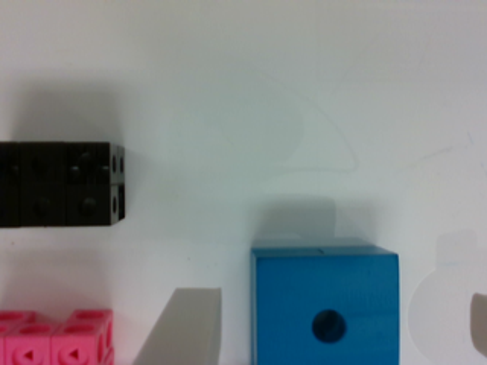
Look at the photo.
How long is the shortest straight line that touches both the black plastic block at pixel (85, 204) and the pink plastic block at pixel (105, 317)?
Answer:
About 0.049 m.
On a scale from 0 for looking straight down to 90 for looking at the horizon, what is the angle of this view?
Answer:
About 5 deg.
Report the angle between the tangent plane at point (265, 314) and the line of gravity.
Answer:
About 89 deg.
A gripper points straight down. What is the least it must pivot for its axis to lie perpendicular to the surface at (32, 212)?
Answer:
About 5 deg.
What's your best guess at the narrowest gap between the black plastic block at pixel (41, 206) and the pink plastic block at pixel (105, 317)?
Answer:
About 0.050 m.
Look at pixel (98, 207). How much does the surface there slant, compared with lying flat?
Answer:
About 6 deg.
